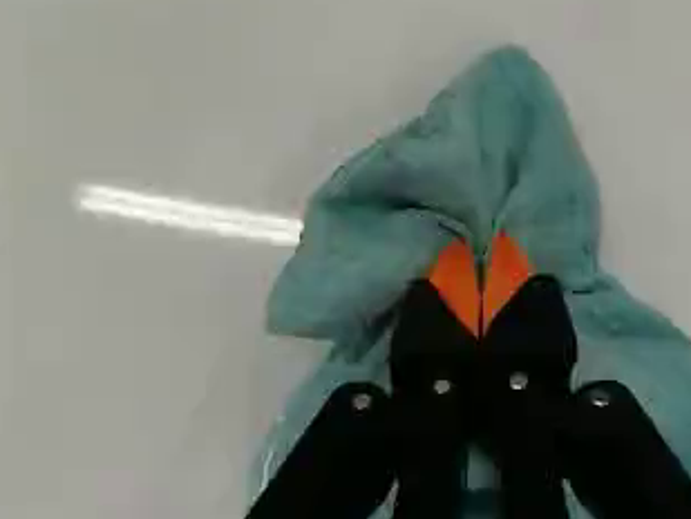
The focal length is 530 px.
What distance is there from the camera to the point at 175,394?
0.791ft

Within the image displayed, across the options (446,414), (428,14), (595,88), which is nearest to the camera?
(446,414)

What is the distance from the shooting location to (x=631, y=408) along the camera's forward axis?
4.58 inches

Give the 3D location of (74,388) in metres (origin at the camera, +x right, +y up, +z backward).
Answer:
(-0.101, -0.047, -0.249)

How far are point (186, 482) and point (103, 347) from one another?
0.06 meters

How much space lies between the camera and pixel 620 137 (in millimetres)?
221

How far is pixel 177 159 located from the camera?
0.847 feet

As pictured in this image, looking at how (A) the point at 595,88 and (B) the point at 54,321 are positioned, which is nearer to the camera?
(A) the point at 595,88

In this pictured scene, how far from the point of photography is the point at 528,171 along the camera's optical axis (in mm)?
189

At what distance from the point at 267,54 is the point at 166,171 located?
70 millimetres

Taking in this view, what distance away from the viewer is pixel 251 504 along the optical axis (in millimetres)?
229

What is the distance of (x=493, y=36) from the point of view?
0.24 metres

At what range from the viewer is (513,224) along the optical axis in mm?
187

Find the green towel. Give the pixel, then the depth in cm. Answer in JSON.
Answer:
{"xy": [526, 135], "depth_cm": 19.4}

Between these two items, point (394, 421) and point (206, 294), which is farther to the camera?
point (206, 294)

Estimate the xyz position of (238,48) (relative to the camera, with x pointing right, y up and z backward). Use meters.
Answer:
(-0.051, 0.102, -0.263)

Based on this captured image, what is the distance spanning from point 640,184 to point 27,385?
264 mm

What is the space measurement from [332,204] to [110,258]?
0.358 feet
